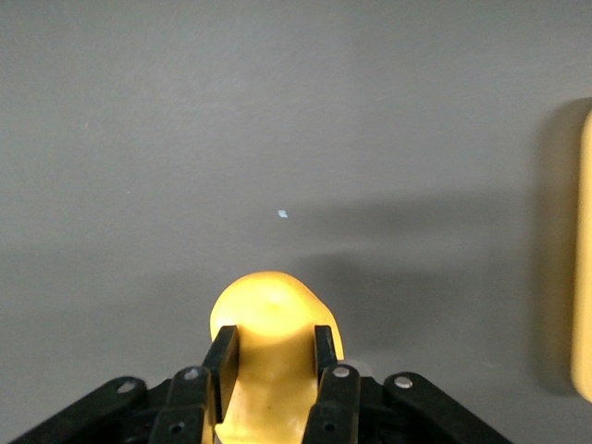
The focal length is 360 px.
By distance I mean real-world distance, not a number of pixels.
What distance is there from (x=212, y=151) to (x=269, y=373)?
190mm

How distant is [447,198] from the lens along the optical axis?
292 mm

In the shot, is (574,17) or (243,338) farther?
(574,17)

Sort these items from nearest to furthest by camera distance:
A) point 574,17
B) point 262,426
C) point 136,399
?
point 136,399 → point 262,426 → point 574,17

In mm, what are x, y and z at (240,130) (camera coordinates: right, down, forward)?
(-46, -76, 285)

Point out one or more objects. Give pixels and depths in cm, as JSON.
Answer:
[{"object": "potato", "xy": [273, 310], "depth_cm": 16.7}]

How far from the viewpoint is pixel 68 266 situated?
1.018 ft

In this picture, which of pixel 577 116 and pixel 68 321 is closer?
pixel 577 116

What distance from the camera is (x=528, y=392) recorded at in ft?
1.062

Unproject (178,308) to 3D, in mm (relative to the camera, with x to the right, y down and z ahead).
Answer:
(-107, 73, 316)

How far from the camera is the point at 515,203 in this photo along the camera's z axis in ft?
0.955

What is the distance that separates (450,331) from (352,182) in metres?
0.158

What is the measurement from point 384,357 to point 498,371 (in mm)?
104

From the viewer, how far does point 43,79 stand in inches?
11.04

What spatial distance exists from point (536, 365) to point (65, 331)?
42.6 centimetres

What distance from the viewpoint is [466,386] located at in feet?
1.063

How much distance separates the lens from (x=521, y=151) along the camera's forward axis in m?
0.283

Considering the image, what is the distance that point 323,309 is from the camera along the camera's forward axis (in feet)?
0.598
